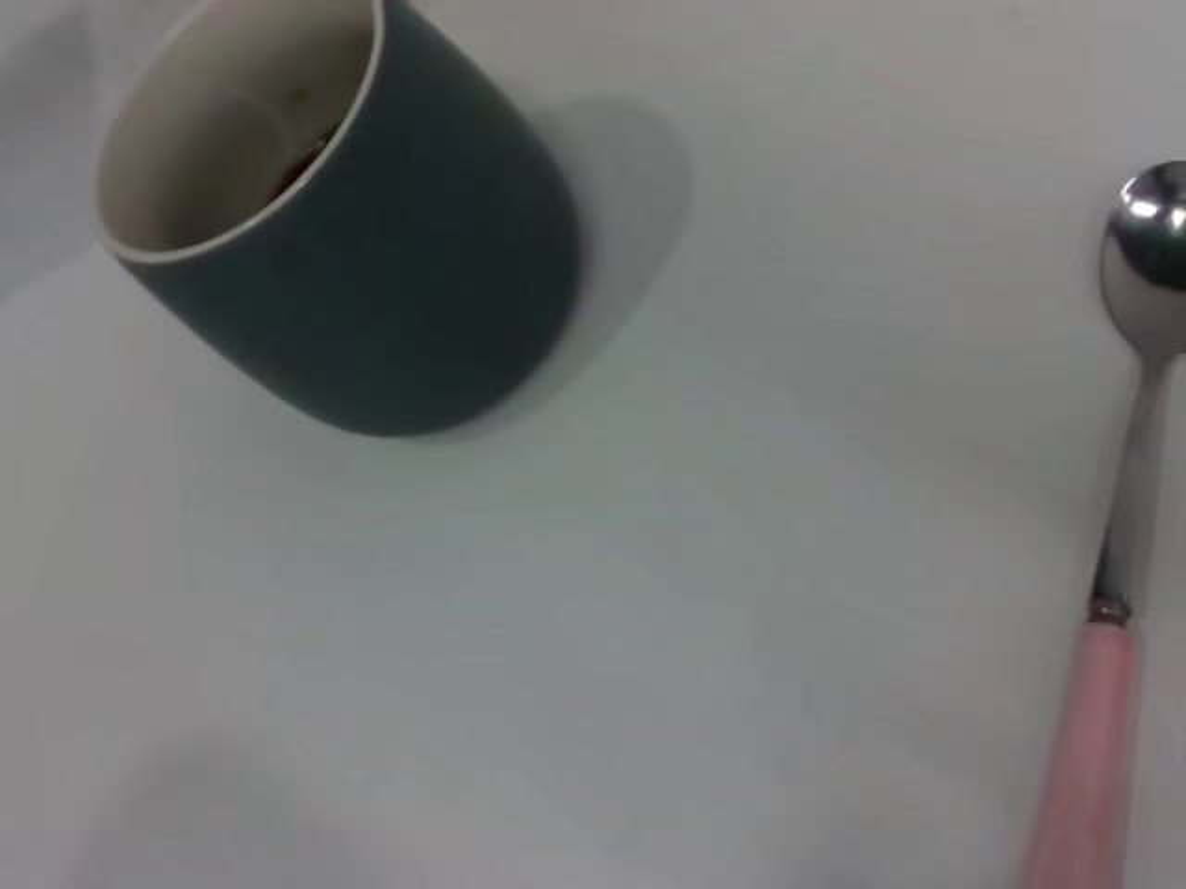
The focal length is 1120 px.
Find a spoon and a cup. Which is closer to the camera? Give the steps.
Spoon: at (1077, 852), depth ≈ 19.1 cm
Cup: at (319, 184), depth ≈ 21.7 cm
Compare the depths: 19.1 < 21.7
Answer: spoon
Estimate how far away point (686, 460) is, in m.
0.26
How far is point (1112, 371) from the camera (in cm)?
22.0
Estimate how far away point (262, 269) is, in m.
0.23
